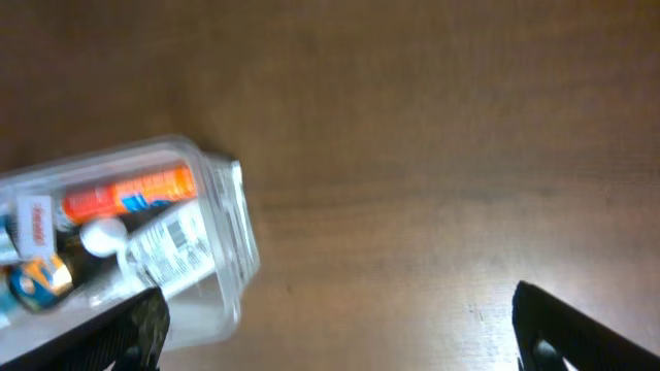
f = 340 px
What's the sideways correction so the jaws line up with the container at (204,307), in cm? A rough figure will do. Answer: 12cm left
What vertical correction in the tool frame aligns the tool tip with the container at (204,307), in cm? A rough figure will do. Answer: 17cm down
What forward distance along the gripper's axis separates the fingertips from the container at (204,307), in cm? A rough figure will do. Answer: 17cm
